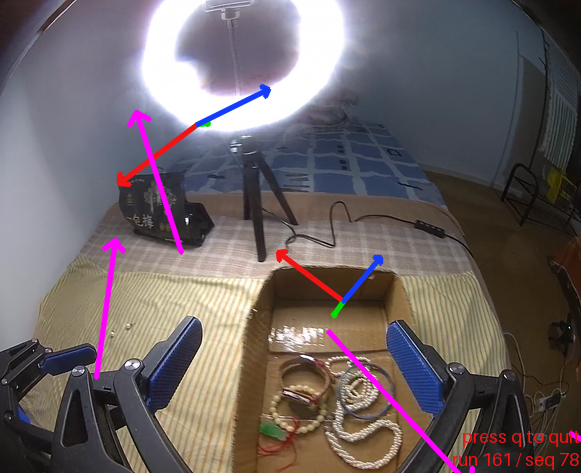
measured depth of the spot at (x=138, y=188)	37.2 centimeters
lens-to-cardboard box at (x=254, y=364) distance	21.4 centimeters
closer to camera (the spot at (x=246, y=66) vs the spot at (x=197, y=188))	the spot at (x=246, y=66)
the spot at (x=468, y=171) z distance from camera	132.7 centimeters
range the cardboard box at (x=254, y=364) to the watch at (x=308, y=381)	6.8 centimeters
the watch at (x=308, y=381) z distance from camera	22.8 centimeters
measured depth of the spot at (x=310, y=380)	22.8 centimeters
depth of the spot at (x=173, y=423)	18.6 centimeters
